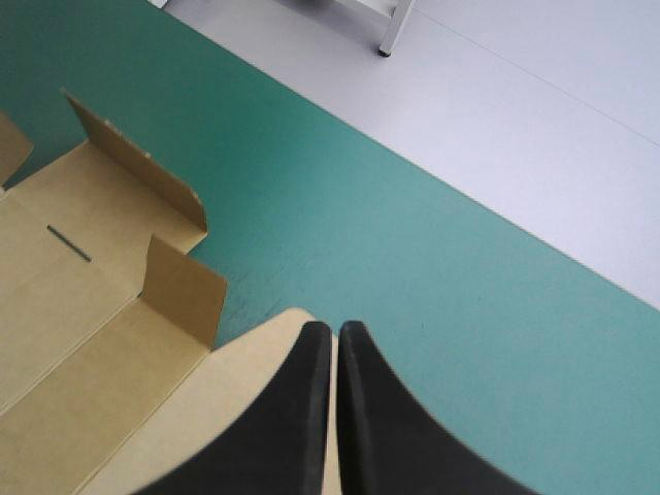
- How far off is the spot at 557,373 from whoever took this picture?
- The distance between the lens and the spot at 557,373 is 0.593 metres.
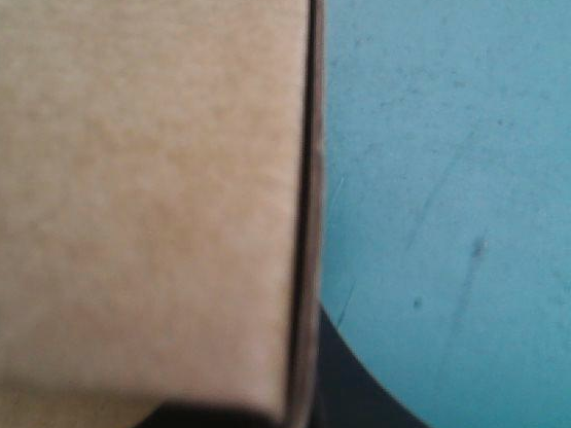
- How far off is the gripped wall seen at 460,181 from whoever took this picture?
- The distance between the lens and the gripped wall seen at 460,181 is 0.239 metres.
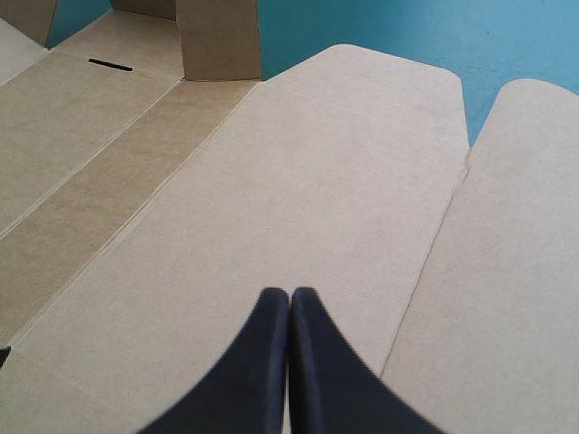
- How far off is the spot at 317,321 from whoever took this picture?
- The distance between the lens and the spot at 317,321 is 0.101 metres.
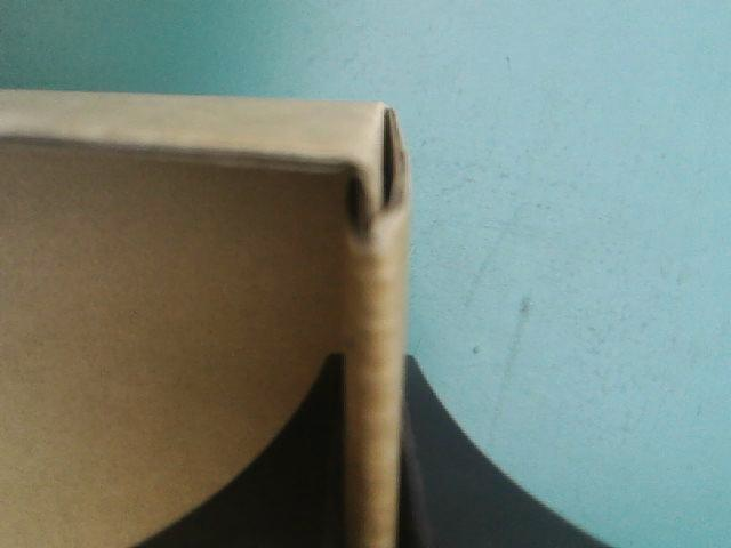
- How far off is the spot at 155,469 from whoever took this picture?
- The distance between the lens and the spot at 155,469 is 0.174 metres.
